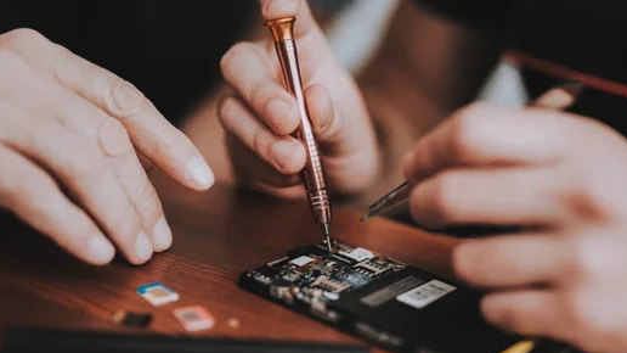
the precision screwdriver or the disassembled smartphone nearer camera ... The disassembled smartphone
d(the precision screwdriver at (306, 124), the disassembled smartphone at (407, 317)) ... 0.122 m
